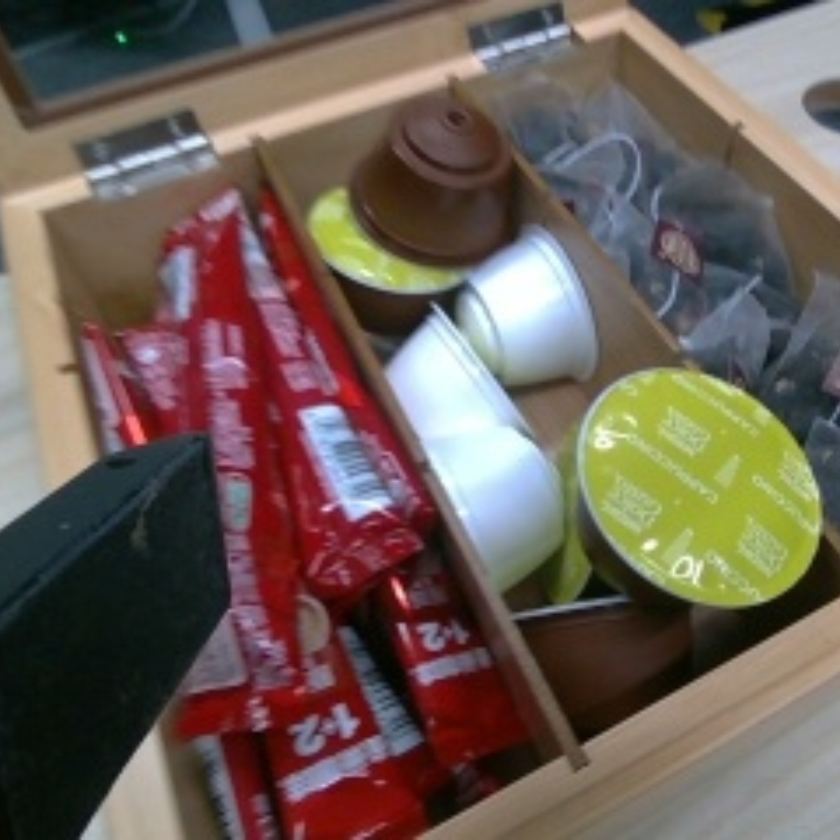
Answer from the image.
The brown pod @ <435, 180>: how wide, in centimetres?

5.0

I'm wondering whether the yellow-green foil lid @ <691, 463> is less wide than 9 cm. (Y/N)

Y

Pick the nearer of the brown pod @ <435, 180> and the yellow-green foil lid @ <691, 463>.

yellow-green foil lid

